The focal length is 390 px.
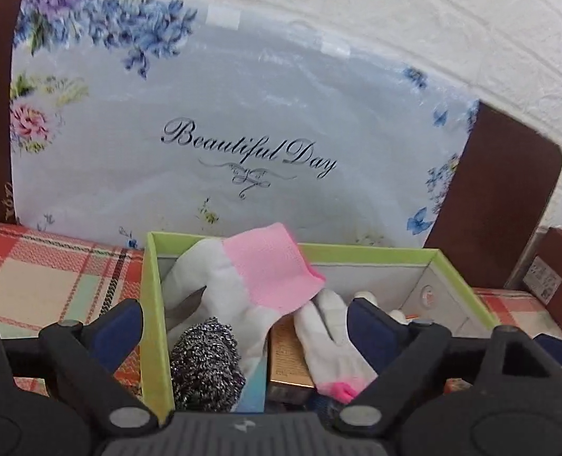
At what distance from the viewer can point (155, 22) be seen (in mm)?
288

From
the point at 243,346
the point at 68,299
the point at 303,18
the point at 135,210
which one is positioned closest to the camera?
the point at 243,346

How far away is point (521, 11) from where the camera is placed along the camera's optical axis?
355mm

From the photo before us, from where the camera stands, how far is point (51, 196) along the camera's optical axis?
1.145 feet

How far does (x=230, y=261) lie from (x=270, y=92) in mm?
164

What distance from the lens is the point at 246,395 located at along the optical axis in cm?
23.2

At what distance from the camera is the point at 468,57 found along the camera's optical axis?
14.86 inches

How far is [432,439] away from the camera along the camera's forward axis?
0.05 metres

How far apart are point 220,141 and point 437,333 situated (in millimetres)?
298

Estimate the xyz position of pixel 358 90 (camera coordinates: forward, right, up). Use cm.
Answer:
(35.5, 7.6, 13.0)

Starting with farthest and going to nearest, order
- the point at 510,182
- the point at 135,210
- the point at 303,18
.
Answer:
the point at 510,182 > the point at 135,210 > the point at 303,18

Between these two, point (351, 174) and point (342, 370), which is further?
point (351, 174)

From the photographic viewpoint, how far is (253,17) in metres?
0.31

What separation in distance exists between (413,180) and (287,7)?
227mm

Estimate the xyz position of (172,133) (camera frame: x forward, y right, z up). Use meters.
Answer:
(0.342, -0.099, 0.086)

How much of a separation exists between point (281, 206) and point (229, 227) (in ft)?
0.19

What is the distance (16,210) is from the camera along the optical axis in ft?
1.14

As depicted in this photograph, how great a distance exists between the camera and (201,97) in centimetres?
33.0

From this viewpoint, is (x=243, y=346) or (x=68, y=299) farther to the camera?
(x=68, y=299)

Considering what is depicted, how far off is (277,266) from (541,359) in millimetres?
217

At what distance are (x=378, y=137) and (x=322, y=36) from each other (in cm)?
11.7

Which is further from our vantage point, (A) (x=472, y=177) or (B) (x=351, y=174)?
(A) (x=472, y=177)

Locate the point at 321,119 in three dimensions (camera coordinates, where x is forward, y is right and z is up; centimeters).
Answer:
(36.3, 3.9, 10.2)
